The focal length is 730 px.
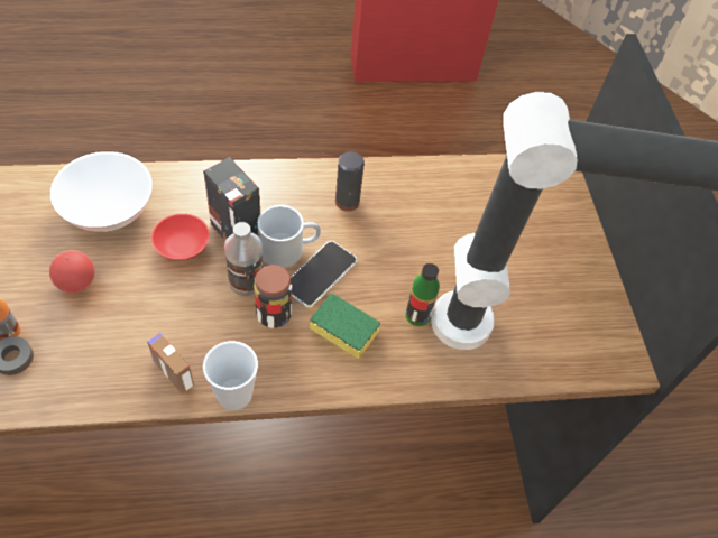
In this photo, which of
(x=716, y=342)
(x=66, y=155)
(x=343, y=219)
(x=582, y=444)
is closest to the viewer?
(x=716, y=342)

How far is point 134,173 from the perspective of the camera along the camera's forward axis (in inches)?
60.10

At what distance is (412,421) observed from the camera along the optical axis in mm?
2259

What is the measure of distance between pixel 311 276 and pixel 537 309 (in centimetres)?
45.5

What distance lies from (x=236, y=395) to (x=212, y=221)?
42.0 cm

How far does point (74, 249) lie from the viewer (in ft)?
4.773

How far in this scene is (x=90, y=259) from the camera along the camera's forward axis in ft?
4.563

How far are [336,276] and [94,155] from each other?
0.559 meters

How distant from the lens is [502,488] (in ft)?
7.099

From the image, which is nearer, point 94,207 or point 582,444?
point 94,207

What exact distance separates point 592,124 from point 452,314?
48.0cm

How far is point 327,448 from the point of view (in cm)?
219.0

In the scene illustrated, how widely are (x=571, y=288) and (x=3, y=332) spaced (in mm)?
1083

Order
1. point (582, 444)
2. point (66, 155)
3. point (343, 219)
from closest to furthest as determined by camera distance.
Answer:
point (343, 219) < point (582, 444) < point (66, 155)

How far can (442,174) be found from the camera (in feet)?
5.397

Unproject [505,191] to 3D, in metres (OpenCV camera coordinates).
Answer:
(0.213, -0.113, 1.066)

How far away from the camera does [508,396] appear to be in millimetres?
1348

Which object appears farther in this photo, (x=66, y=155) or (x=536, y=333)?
(x=66, y=155)

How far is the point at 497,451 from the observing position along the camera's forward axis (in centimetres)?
222.8

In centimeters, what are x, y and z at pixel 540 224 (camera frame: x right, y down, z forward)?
(39.1, -9.6, 158.4)

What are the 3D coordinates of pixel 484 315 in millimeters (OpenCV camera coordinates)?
(233, 87, 1368)

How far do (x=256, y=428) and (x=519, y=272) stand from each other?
1.060m
